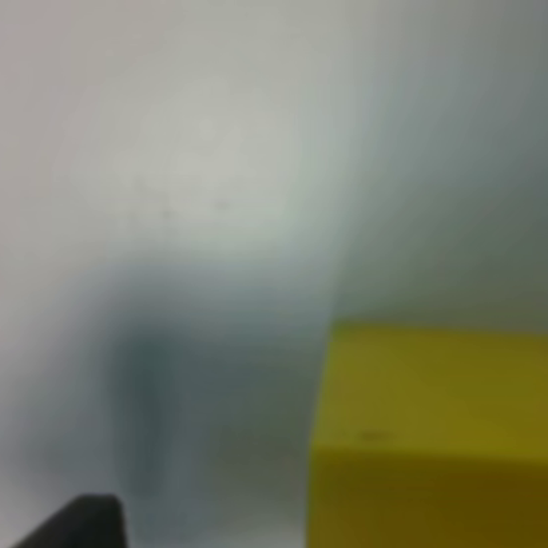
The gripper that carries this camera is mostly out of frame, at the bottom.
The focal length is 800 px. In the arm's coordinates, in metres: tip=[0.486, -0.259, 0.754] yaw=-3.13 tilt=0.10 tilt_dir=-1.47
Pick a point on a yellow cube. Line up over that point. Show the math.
Yellow cube: at (489, 481)
Spot straight below the gripper: (390, 532)
Error right in the picture ≈ 0.011 m
Error up in the picture ≈ 0.018 m
Picture right, in the arm's axes = (cos(yaw), sin(yaw)) = (cos(-3.13), sin(-3.13)) = (-1.000, -0.012)
Picture up, in the arm's axes = (-sin(yaw), cos(yaw)) = (0.012, -1.000)
Move = error right · picture right + error up · picture up = 0.011 · (-1.000, -0.012) + 0.018 · (0.012, -1.000) = (-0.011, -0.018) m
New position = tip + move = (0.486, -0.259) + (-0.011, -0.018) = (0.475, -0.277) m
Distance to move = √((-0.011)² + (-0.018)²) = 0.021 m
Already lined up (within 0.02 m)? 0.021 ≥ 0.02, so no
